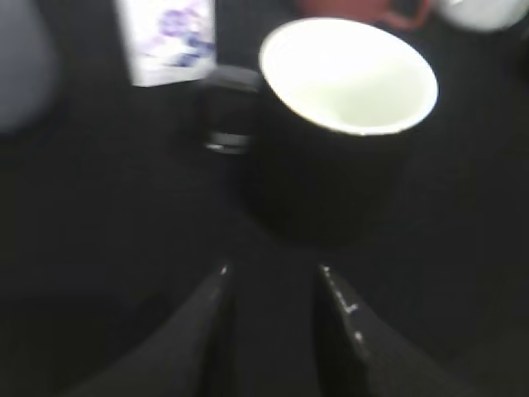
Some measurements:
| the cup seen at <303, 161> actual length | 0.117 meters. |
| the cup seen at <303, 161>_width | 0.071 meters. |
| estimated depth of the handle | 0.366 meters. |
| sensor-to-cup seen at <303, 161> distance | 0.182 meters. |
